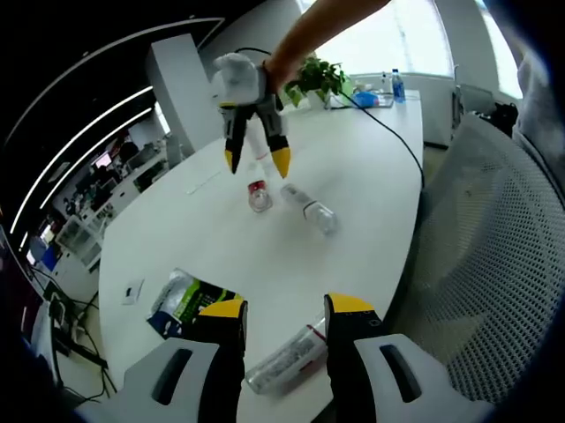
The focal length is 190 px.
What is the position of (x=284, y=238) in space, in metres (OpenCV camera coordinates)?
(-0.002, 0.039, 0.273)

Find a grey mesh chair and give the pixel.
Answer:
[494, 220]

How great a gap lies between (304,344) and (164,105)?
3333 millimetres

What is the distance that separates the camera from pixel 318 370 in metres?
0.124

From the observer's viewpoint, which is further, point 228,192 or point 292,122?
point 292,122

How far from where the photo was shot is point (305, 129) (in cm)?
68.8

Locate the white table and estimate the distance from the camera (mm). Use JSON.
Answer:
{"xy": [176, 220], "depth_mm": 421}

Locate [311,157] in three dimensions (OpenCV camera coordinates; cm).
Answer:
(6.5, -14.0, 46.5)

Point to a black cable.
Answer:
(380,122)

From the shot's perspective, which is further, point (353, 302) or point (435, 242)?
point (435, 242)

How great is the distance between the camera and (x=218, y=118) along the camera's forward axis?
8.709ft

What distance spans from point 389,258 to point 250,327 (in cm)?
18.1

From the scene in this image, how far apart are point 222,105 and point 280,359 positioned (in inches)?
11.34

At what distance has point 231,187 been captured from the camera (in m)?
0.461

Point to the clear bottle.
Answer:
[310, 209]

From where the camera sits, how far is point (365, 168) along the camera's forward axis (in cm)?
35.6

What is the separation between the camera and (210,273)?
0.840ft

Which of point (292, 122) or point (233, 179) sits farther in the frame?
point (292, 122)

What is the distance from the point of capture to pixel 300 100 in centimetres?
108.6

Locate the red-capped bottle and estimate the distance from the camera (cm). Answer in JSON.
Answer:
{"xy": [258, 190], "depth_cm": 34.0}

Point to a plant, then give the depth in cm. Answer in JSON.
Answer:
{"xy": [318, 75], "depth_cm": 82.1}

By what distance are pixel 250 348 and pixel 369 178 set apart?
33.3 cm

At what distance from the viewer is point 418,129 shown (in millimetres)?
454
